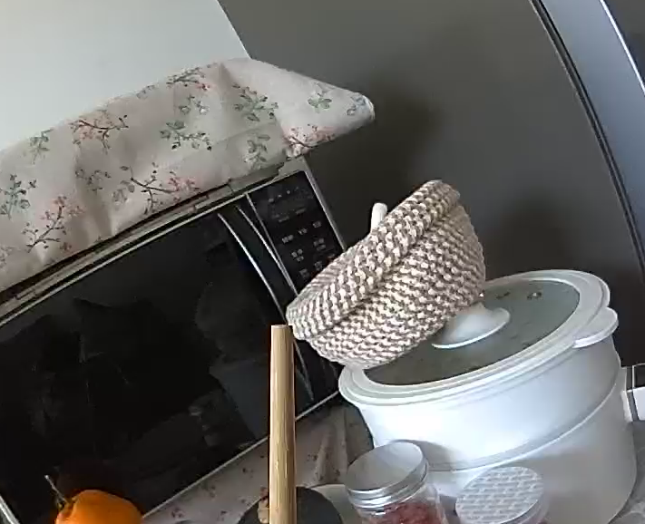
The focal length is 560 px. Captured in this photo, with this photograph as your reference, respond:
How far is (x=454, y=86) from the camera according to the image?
62.2 centimetres

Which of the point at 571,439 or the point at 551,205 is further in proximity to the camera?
the point at 551,205

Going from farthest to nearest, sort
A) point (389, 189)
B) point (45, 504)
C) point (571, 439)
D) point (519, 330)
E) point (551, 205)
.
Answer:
point (389, 189) > point (551, 205) > point (45, 504) > point (519, 330) > point (571, 439)

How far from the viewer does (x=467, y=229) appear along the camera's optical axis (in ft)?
1.387

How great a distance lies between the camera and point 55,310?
1.581 feet

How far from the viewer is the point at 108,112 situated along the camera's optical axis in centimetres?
51.4

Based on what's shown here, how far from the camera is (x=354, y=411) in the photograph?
0.664 metres

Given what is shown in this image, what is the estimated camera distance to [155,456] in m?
0.511

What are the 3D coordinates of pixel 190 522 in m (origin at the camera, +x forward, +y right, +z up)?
(0.512, -0.135, -0.261)

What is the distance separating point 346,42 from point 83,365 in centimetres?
53.4

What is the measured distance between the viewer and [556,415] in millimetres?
343

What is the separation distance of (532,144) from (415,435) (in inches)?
14.15

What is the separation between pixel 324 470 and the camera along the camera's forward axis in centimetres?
57.7

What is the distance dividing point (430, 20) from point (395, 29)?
0.061 metres

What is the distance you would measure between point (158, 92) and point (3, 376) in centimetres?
31.7

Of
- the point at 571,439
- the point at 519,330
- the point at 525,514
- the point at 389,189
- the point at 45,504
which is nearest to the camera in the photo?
the point at 525,514

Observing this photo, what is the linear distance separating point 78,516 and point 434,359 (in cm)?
30.7

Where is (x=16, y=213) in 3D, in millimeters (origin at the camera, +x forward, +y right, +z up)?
(463, -276, 60)

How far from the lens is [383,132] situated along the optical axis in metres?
0.757

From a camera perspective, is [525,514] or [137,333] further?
[137,333]

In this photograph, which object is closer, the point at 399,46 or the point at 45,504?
the point at 45,504

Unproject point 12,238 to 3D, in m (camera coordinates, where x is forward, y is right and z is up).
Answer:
(0.457, -0.278, 0.036)

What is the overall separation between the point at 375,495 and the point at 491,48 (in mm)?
466
